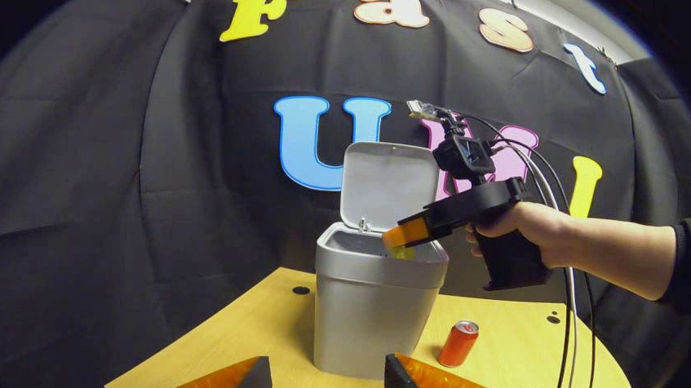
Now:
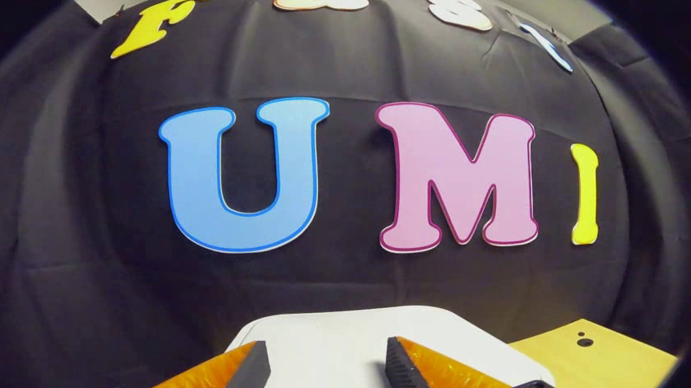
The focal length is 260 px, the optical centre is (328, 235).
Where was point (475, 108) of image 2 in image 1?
[492, 119]
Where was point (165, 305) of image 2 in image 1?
[258, 222]
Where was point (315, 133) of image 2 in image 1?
[380, 123]
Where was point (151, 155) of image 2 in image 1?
[264, 122]
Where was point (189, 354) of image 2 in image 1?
[265, 259]
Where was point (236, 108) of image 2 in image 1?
[329, 99]
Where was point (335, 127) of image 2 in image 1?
[393, 121]
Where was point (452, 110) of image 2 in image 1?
[474, 119]
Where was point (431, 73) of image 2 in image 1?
[466, 89]
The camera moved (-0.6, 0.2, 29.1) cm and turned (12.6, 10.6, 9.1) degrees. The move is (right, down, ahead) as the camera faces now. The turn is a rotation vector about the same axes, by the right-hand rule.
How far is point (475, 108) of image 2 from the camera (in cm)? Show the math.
Same point in image 1: (492, 119)
Lens distortion: too large to triangulate
Estimated depth: about 40.9 cm
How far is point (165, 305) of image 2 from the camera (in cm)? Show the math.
Same point in image 1: (258, 222)
Lens distortion: too large to triangulate
Estimated depth: about 48.9 cm
